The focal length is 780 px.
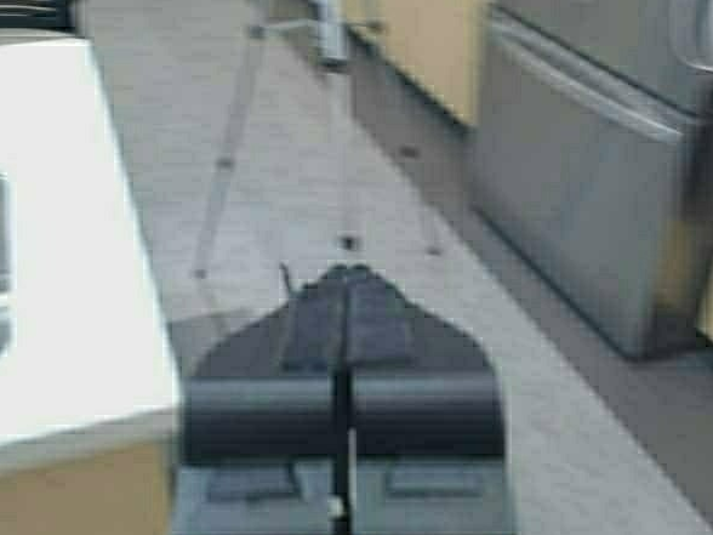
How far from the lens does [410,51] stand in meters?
3.207

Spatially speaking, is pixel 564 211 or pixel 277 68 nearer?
pixel 564 211

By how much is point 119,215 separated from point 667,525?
120.9 cm

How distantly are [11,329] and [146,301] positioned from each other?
13.7 cm

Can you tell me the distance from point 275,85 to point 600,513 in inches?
91.39

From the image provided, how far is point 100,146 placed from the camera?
3.392 ft

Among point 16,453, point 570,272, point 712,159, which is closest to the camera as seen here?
point 16,453

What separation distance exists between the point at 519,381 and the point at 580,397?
0.142 meters

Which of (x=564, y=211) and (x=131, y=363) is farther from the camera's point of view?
(x=564, y=211)

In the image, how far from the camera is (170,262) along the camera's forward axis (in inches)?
87.92

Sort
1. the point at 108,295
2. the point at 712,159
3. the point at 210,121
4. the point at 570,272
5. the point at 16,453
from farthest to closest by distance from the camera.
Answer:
the point at 210,121 > the point at 570,272 > the point at 712,159 > the point at 108,295 > the point at 16,453

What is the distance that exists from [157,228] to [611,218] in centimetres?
132.3

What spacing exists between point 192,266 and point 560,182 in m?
1.035

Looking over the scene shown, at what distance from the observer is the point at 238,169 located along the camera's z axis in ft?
8.751

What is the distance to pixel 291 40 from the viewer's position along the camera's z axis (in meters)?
3.723

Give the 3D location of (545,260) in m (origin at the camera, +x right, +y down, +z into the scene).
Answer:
(0.522, -0.020, 2.156)

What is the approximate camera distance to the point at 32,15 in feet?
6.553

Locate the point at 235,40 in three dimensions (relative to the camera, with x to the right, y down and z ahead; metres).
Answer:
(-0.585, -1.102, 3.775)

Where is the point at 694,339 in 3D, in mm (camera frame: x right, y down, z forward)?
(834, 178, 1912)

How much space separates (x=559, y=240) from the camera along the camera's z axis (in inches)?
81.20

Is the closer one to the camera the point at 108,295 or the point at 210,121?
the point at 108,295

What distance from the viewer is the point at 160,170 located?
2.687 metres

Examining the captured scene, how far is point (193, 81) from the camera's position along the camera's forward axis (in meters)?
3.334
